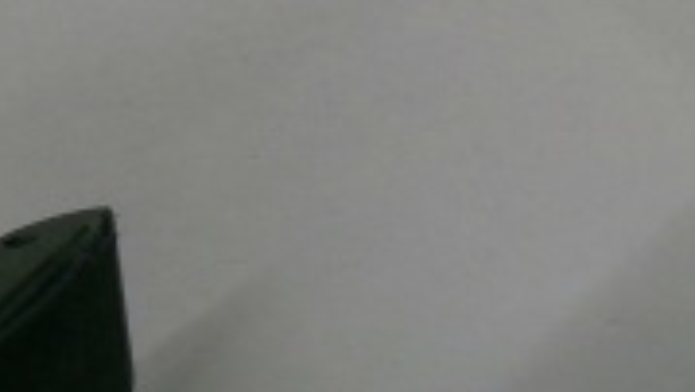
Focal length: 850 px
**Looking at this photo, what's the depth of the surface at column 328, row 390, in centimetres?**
~11.2 centimetres

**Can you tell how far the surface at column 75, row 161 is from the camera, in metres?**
~0.130 metres

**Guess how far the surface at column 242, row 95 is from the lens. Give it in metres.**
~0.135 metres

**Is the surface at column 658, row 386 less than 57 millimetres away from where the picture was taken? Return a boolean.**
false

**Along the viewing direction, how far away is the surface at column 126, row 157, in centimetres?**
~13.0 centimetres

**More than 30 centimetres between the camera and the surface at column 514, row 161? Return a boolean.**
false

